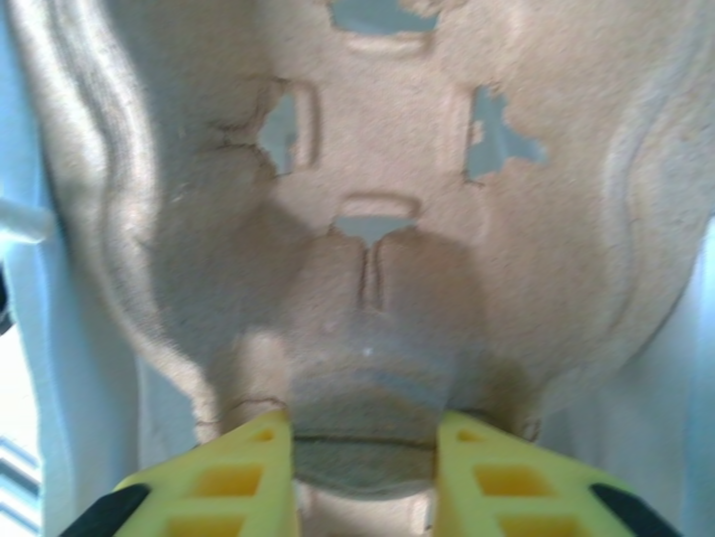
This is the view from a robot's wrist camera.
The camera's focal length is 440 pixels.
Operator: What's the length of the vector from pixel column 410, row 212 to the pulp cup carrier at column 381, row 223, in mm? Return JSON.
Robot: {"answer_mm": 8}
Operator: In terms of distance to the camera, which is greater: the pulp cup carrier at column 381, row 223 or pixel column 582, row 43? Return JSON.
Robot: {"answer": "pulp cup carrier at column 381, row 223"}
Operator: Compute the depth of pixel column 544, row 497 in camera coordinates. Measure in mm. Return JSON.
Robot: {"answer_mm": 60}
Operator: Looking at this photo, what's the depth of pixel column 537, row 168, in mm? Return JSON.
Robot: {"answer_mm": 88}
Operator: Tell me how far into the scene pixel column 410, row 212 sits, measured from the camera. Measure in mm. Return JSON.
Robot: {"answer_mm": 106}
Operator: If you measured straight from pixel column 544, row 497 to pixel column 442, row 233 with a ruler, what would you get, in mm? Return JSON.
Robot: {"answer_mm": 63}
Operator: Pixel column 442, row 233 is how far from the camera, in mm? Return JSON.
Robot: {"answer_mm": 107}
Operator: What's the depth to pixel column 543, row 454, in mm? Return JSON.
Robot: {"answer_mm": 70}
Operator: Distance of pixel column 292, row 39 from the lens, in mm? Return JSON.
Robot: {"answer_mm": 89}
